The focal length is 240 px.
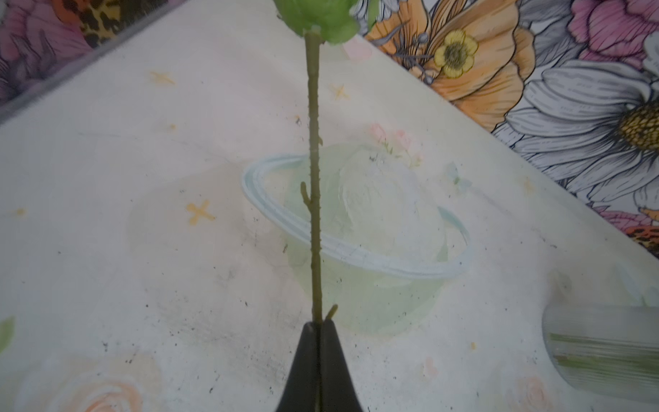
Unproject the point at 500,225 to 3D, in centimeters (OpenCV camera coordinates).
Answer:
(23.3, 2.4, 34.2)

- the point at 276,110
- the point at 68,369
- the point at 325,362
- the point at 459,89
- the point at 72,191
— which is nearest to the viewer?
the point at 325,362

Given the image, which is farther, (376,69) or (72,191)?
(376,69)

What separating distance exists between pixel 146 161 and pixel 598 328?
1.547 ft

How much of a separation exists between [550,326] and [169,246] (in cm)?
41.7

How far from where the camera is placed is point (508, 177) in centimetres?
38.6

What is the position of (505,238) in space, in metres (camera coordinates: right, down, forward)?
(0.236, 0.040, 0.337)

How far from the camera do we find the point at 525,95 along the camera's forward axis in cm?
37.7

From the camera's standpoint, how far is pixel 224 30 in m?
0.277

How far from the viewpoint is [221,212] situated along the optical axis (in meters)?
0.210

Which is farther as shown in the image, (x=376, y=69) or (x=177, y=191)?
(x=376, y=69)

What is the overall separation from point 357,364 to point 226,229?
15.6 centimetres

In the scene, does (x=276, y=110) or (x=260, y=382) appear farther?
(x=276, y=110)

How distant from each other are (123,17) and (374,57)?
1.061 feet

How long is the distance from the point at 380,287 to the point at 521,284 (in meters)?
0.207

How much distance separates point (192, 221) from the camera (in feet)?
0.653

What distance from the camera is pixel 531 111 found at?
39.0 cm

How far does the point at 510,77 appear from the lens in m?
0.367

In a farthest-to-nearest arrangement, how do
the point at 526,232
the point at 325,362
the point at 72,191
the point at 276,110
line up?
the point at 526,232 → the point at 276,110 → the point at 72,191 → the point at 325,362

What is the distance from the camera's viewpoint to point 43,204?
0.543 feet

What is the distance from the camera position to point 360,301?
231mm

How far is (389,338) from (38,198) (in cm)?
29.7

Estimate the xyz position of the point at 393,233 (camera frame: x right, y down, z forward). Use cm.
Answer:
(6.9, 2.8, 27.0)
